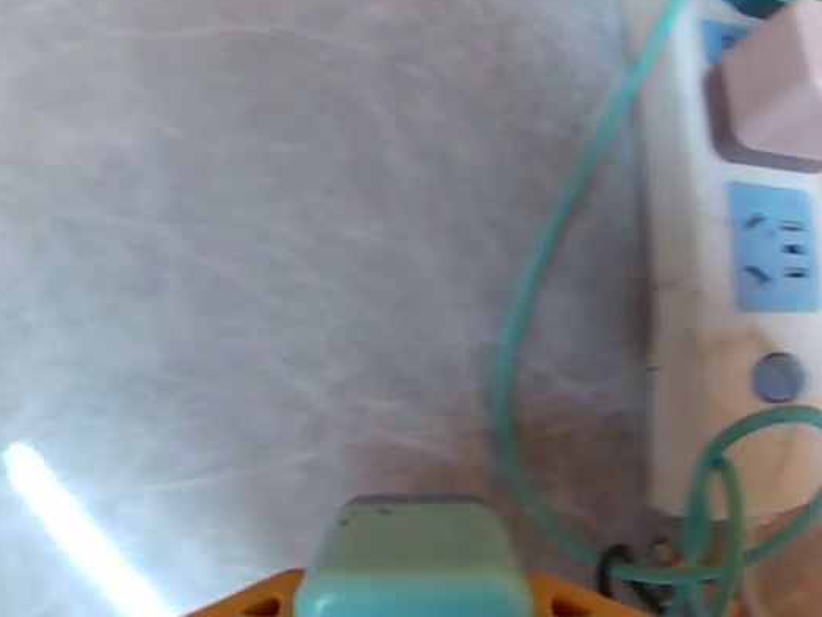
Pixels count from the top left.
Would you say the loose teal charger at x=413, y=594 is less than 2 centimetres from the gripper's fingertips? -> No.
